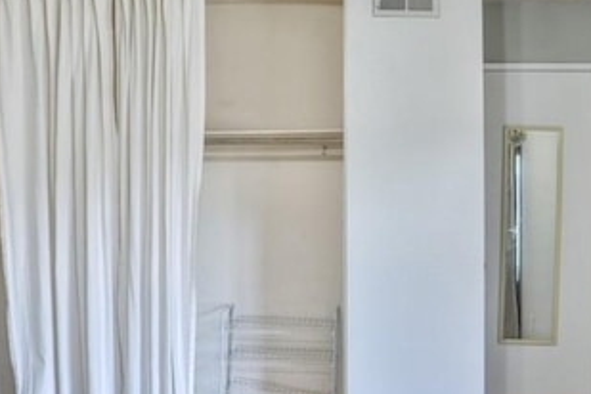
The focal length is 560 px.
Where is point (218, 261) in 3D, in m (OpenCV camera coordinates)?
(-0.45, 0.39, 3.40)

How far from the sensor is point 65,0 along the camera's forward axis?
291cm

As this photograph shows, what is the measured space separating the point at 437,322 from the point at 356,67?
129 cm

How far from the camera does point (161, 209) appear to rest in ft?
9.15

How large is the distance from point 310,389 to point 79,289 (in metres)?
1.44

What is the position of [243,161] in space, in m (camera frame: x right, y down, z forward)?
(-0.30, -0.21, 3.39)

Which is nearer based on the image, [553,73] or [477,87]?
[477,87]

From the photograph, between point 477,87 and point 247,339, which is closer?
point 477,87

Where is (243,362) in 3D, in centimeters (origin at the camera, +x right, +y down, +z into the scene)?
(-30, 101, 337)

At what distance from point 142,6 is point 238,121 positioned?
2.75ft

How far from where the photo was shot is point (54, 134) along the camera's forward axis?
2890 mm

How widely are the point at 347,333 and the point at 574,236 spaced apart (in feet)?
5.33

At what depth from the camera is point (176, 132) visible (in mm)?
2803

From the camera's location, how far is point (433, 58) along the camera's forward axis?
2656 mm

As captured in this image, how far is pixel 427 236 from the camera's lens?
104 inches

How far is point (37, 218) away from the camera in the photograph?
287 cm

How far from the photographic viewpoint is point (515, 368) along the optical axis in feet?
10.8

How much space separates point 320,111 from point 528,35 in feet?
4.44

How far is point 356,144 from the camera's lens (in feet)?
8.77

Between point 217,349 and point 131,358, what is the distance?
0.70 m

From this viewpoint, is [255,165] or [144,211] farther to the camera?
[255,165]
